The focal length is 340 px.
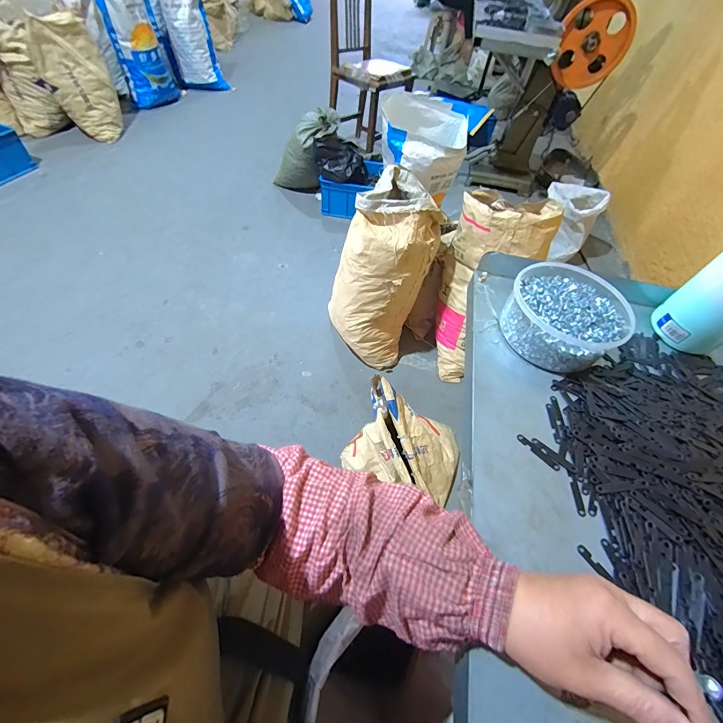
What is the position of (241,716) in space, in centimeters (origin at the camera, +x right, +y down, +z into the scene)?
(-11.7, 34.6, 33.4)

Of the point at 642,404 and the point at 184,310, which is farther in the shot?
the point at 184,310

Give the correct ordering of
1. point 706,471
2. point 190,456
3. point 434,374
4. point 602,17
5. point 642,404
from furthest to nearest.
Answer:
point 602,17, point 434,374, point 642,404, point 706,471, point 190,456

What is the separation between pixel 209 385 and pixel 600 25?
2.51 m

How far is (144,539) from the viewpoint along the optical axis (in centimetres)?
18.2

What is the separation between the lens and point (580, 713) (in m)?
0.26

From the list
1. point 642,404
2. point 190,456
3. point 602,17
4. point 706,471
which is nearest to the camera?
point 190,456

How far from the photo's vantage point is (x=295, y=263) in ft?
5.76

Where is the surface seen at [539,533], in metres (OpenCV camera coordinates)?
(0.172, 0.167, 0.332)

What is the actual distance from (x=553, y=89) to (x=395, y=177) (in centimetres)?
150.0

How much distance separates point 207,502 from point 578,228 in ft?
7.10

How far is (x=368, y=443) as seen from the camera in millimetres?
1094

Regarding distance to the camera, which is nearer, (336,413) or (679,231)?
(336,413)

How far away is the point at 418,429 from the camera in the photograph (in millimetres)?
1123

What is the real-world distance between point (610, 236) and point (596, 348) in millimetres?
2223

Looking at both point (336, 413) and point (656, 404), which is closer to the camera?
point (656, 404)

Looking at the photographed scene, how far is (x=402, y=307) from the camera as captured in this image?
1284 mm

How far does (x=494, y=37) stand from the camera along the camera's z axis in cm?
158.3

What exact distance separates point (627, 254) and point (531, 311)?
200.8 cm

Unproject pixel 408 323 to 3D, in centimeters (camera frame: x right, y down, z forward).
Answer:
(21.2, -16.9, 153.1)

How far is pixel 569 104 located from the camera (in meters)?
1.99

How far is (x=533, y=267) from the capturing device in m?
0.49

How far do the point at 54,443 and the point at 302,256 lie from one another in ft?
5.79
